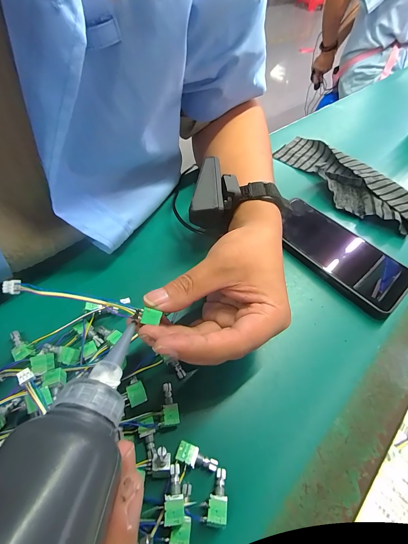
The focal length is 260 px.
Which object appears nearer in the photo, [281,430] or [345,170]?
[281,430]

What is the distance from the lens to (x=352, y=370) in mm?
228

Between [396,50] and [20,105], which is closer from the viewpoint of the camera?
[20,105]

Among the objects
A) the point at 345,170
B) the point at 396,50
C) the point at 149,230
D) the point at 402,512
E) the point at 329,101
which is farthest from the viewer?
the point at 329,101

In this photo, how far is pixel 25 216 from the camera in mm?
226

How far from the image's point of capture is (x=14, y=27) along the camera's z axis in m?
0.14

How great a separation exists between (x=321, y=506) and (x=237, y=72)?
0.38 metres

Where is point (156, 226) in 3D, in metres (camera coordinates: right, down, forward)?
(-0.055, -0.053, 0.308)

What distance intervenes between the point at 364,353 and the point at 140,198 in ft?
0.88

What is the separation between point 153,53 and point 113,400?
218mm

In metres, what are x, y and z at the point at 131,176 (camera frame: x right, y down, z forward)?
(-0.073, -0.096, 0.265)

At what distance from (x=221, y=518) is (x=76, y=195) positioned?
254 millimetres

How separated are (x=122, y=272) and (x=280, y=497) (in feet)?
0.73

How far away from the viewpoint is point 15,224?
0.732 ft

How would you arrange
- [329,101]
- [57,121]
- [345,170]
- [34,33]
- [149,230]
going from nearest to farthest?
[34,33] < [57,121] < [149,230] < [345,170] < [329,101]

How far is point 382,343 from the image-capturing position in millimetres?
244

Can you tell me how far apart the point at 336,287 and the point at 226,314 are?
138 millimetres

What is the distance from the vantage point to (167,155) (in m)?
0.29

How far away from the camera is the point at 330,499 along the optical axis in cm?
17.8

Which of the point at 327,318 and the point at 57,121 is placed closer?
the point at 57,121

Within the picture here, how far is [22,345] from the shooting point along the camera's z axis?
0.676 ft

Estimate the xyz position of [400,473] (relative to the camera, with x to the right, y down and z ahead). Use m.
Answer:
(0.150, 0.154, 0.200)

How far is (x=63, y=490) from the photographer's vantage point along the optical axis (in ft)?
0.28
